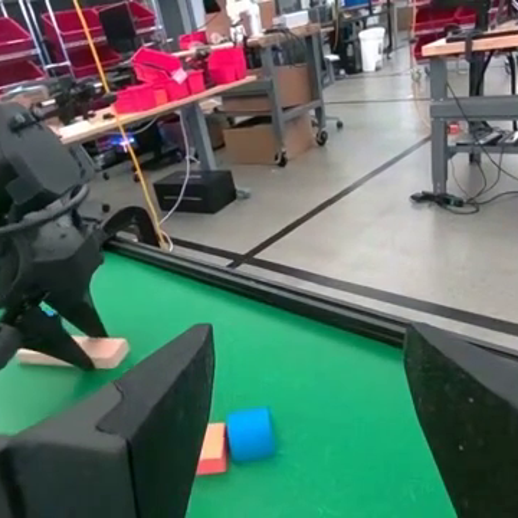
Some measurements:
Horizontally in the frame, is the hand to the right or left of the blue cube seen at (251, 430)?
right
The gripper won't move. Which way, right or left in this image, does the reddish block seen at (213, 449) have to travel to get in line with it?
right
Moving 26 cm along the pointing direction, do the gripper's fingertips overshoot the reddish block seen at (213, 449)?
yes
